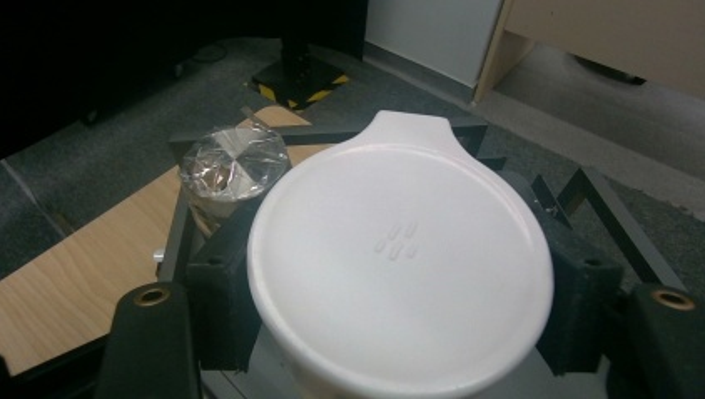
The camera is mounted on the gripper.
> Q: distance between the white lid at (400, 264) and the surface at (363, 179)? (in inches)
Somewhere around 1.0 in.
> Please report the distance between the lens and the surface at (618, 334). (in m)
Approximately 0.070 m.
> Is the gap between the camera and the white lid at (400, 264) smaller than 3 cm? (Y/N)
N
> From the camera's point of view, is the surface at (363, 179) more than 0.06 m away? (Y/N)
Y
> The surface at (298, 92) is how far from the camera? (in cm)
Depth: 162.5 cm.
